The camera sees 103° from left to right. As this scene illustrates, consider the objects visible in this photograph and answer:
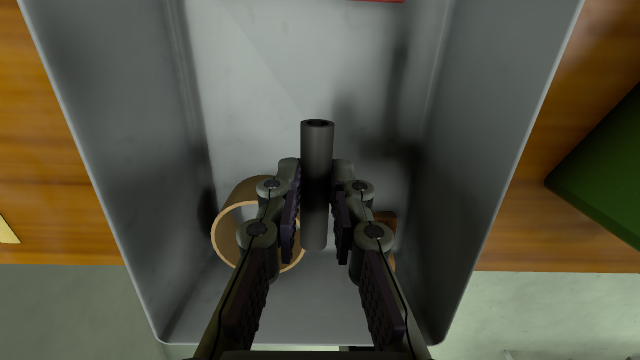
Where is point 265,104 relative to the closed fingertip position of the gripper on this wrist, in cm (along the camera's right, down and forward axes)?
(-4.4, -7.0, 7.8)

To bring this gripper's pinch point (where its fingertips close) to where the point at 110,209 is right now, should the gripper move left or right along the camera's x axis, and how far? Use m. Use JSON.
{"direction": "left", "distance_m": 0.117}

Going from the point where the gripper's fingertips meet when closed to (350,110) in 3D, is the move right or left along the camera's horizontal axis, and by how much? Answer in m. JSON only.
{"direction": "right", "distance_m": 0.029}

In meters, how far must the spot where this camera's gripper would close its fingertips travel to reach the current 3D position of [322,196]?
0.007

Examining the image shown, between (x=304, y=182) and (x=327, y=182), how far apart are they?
0.51 inches

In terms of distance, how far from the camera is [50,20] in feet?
0.361

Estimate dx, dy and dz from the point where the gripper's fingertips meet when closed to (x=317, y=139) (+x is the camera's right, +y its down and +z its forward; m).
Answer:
(0.001, -0.026, -0.011)

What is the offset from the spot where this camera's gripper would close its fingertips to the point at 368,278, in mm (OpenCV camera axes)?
(19, 27, -55)

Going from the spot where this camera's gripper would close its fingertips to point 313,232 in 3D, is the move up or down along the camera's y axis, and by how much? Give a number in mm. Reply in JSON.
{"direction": "down", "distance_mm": 26}

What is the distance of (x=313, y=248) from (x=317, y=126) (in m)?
0.077

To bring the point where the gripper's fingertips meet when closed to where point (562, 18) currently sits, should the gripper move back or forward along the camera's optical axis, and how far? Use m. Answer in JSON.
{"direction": "back", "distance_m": 0.031}

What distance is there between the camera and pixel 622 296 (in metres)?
1.598

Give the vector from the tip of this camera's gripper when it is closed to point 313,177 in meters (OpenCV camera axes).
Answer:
(-0.001, -0.007, -0.001)

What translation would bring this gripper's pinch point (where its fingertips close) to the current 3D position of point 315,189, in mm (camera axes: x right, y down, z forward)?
(0, -1, 2)

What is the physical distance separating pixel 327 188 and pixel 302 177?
0.016m

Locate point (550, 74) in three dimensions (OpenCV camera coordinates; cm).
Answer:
(10.3, -4.7, 11.4)

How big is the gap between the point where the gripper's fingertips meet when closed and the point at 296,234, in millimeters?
140

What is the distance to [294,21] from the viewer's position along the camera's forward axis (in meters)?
0.191

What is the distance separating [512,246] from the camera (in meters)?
0.296

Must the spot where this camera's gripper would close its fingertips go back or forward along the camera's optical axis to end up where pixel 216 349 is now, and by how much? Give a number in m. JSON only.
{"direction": "back", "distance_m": 0.074}
